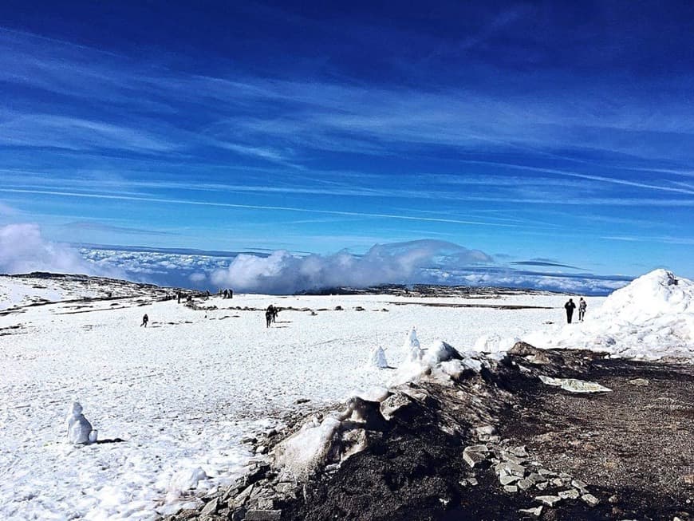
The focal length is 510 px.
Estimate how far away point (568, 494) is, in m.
8.82
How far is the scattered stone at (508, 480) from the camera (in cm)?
948.4
